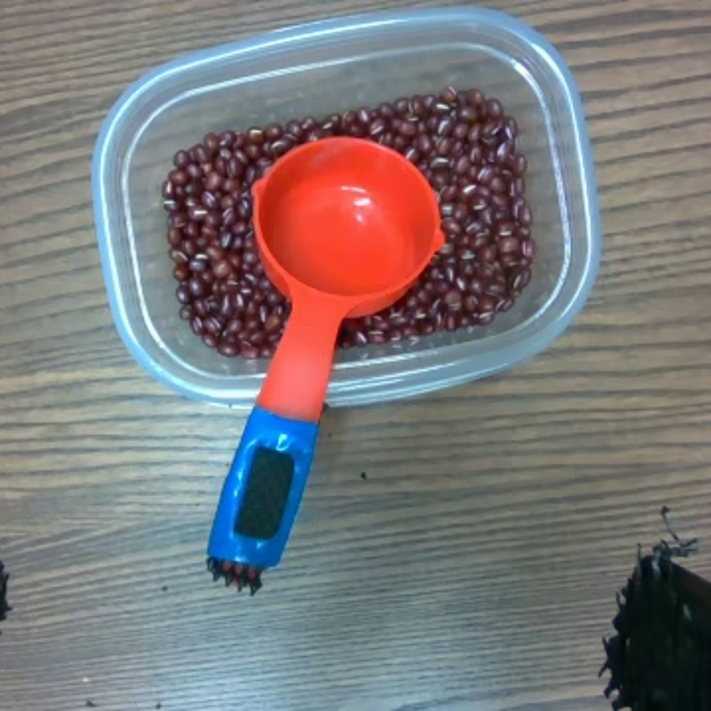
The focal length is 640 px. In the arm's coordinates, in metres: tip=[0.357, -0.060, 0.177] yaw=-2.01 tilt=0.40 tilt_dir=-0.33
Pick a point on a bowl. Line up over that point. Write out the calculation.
Bowl: at (311, 70)
Where the gripper would land: (338, 418)
Error right in the picture ≈ -0.009 m
Error up in the picture ≈ 0.125 m
Picture right, in the arm's axes = (cos(yaw), sin(yaw)) = (cos(-2.01), sin(-2.01)) = (-0.425, -0.905)
Picture up, in the arm's axes = (-sin(yaw), cos(yaw)) = (0.905, -0.425)
Move = error right × picture right + error up × picture up = -0.009 × (-0.425, -0.905) + 0.125 × (0.905, -0.425) = (0.117, -0.045) m
New position = tip + move = (0.357, -0.060) + (0.117, -0.045) = (0.474, -0.105) m
Length of the move = √(0.117² + (-0.045)²) = 0.125 m
Already lined up (within 0.02 m)? 0.125 ≥ 0.02, so no
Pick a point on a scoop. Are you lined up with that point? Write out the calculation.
Scoop: at (346, 214)
Where the gripper would land: (338, 418)
Error right in the picture ≈ 0.003 m
Error up in the picture ≈ 0.082 m
Picture right, in the arm's axes = (cos(yaw), sin(yaw)) = (cos(-2.01), sin(-2.01)) = (-0.425, -0.905)
Picture up, in the arm's axes = (-sin(yaw), cos(yaw)) = (0.905, -0.425)
Move = error right × picture right + error up × picture up = 0.003 × (-0.425, -0.905) + 0.082 × (0.905, -0.425) = (0.073, -0.038) m
New position = tip + move = (0.357, -0.060) + (0.073, -0.038) = (0.430, -0.098) m
Length of the move = √(0.073² + (-0.038)²) = 0.082 m
Lined up (within 0.02 m)? 0.082 ≥ 0.02, so no
